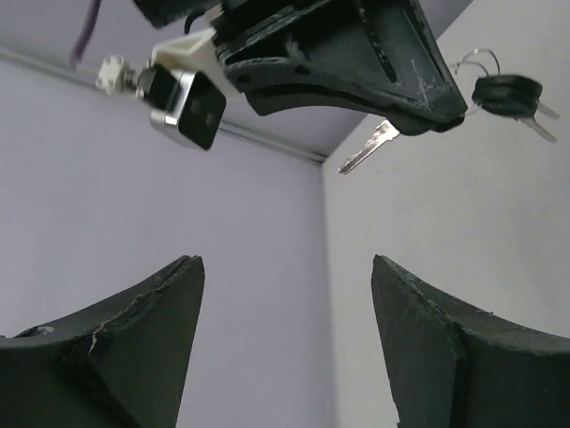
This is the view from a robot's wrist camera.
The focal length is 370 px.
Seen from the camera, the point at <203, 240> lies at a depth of 76 cm.
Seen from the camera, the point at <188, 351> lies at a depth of 13 cm.
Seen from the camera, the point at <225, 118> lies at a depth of 91 cm.
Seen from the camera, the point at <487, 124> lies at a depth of 53 cm.
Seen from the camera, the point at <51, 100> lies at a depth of 77 cm.
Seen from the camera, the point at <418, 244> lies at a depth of 60 cm.
